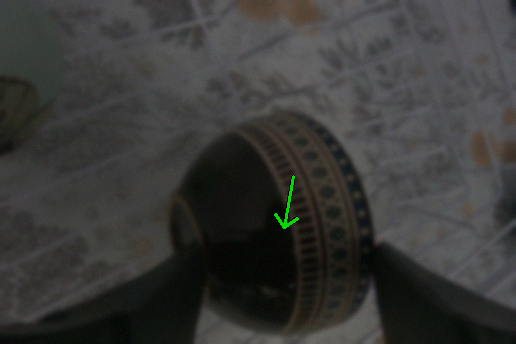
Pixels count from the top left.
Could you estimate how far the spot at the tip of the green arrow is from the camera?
Approximately 12.6 cm.
